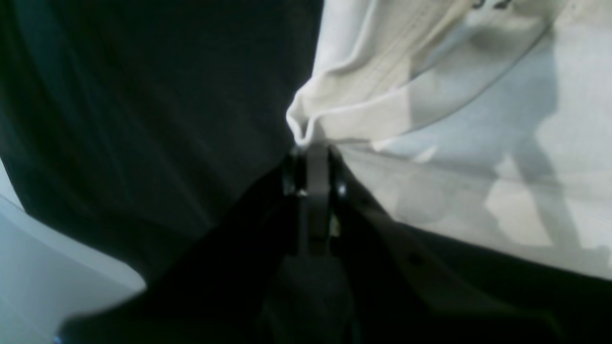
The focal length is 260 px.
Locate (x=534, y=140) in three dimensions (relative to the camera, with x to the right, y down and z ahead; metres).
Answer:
(0.104, -0.016, 0.119)

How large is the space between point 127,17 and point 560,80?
0.242 meters

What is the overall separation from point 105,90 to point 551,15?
27.9 cm

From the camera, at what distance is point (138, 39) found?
17.4 centimetres

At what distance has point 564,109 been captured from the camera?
110 millimetres

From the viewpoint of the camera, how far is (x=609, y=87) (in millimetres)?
100

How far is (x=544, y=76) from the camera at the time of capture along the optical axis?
108 mm

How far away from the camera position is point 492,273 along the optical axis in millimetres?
157

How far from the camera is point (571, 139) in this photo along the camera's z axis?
11.3 cm

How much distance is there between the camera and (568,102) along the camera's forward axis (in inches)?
4.26

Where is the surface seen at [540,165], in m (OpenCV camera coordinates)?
(0.109, -0.004, 0.123)

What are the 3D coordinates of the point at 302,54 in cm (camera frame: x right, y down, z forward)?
(-0.5, -6.6, 14.2)

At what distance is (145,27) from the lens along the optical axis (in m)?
0.168

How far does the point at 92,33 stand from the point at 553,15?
271mm

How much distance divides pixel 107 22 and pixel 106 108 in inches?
2.70

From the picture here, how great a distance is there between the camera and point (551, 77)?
0.107 metres
